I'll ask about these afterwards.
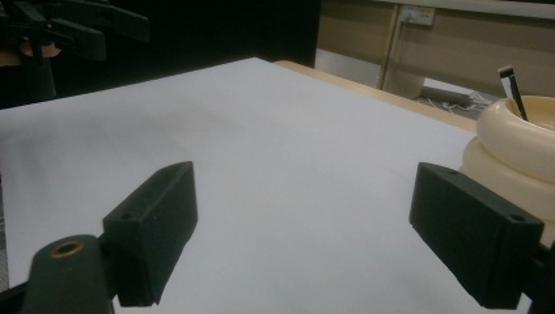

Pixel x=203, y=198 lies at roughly 28.0 centimeters from the camera.
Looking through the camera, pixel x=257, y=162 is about 33.1 centimeters away.
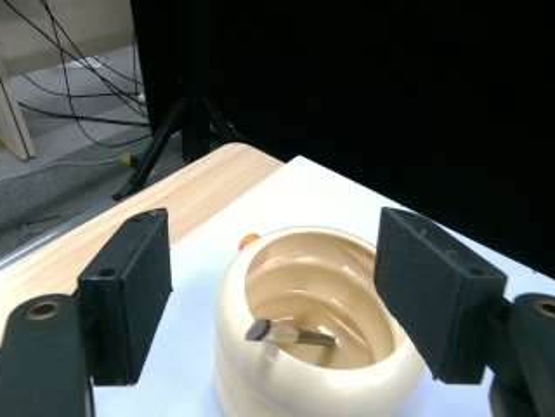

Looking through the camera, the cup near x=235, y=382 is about 18.4 centimeters away.
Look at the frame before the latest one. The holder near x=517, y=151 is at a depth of 20.0 centimeters.
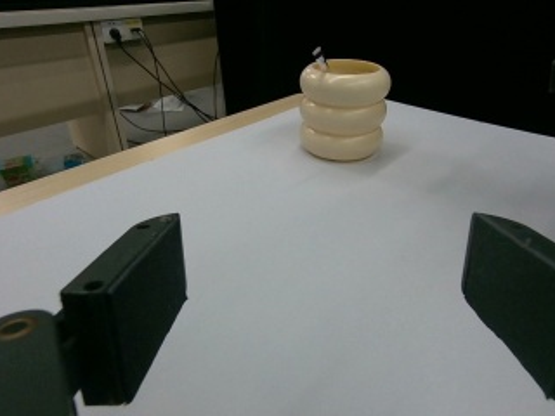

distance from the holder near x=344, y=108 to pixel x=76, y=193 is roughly 29.0 centimeters
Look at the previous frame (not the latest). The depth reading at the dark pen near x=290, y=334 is 16.6 centimeters.
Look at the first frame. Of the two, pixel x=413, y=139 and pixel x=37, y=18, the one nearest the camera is pixel x=37, y=18.
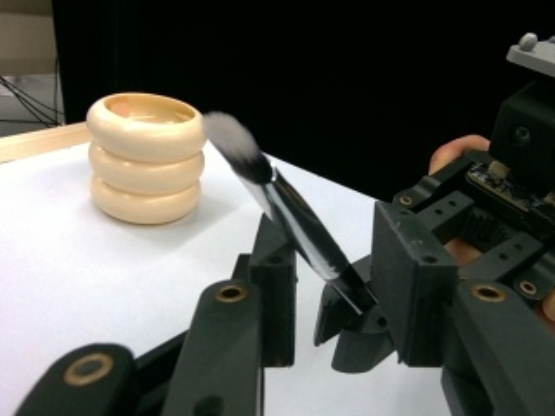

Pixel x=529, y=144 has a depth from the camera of 15.0 centimeters.
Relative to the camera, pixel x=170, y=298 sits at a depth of 29.2 centimeters.
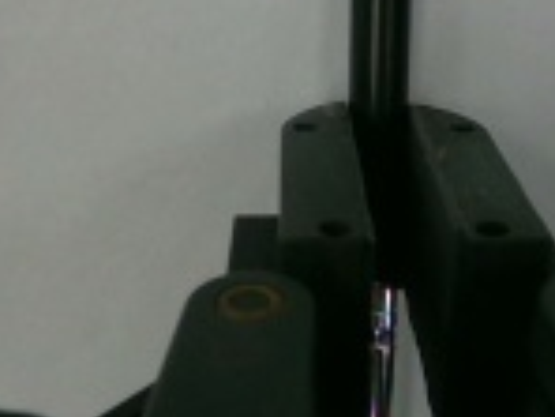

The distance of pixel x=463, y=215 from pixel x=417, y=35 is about 2.8 centimeters.
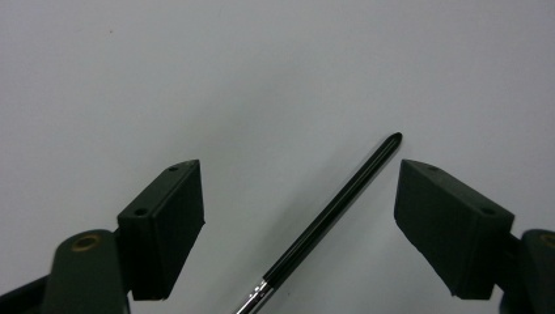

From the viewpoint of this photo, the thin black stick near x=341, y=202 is 14.5 centimeters away.
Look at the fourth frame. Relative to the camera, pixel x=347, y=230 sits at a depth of 43.0 centimeters.
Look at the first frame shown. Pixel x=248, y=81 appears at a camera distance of 55.0 centimeters.
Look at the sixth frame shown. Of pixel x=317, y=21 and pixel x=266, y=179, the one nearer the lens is pixel x=266, y=179.
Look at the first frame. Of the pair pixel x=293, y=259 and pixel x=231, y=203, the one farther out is pixel x=231, y=203.
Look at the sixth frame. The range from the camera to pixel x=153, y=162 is 17.0 centimeters.
